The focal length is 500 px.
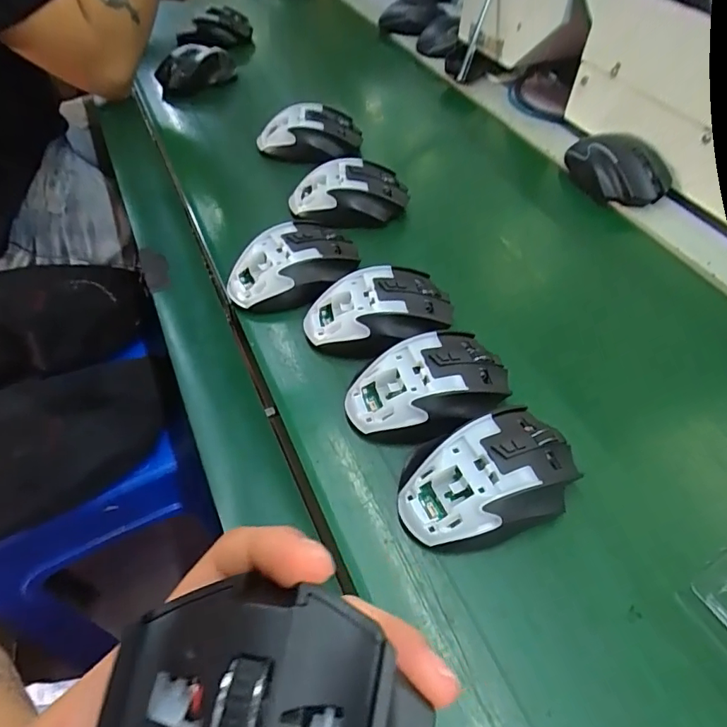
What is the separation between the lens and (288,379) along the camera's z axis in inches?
14.93

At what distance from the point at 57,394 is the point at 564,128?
0.677m

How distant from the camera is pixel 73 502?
0.502 meters

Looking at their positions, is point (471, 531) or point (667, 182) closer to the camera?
point (471, 531)

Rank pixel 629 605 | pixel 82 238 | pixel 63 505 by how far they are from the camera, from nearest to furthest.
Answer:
pixel 629 605, pixel 63 505, pixel 82 238

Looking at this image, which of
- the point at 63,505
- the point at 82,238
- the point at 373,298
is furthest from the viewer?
the point at 82,238

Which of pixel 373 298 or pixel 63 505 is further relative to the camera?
pixel 63 505

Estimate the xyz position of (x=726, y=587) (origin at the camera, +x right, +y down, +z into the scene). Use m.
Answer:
(0.210, 0.130, 0.283)

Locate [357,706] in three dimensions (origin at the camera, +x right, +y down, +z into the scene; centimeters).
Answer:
(-0.1, 7.1, 10.3)

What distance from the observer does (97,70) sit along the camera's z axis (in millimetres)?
652

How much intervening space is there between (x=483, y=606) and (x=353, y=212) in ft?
1.172

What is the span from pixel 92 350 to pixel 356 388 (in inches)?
17.03

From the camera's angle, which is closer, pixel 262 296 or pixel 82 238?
pixel 262 296

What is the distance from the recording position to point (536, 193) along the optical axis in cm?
67.1

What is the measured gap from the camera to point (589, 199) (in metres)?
0.549

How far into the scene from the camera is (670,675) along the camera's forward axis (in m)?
0.258

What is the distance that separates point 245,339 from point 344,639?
32.1 cm

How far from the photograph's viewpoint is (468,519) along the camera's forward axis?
28.4cm

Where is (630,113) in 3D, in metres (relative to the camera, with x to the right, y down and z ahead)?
(0.294, -0.274, 0.538)

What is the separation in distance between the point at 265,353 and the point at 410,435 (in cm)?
13.9

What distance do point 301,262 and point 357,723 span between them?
0.348m

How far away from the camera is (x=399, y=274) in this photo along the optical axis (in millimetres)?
403

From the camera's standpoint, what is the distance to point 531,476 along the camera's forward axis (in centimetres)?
28.7
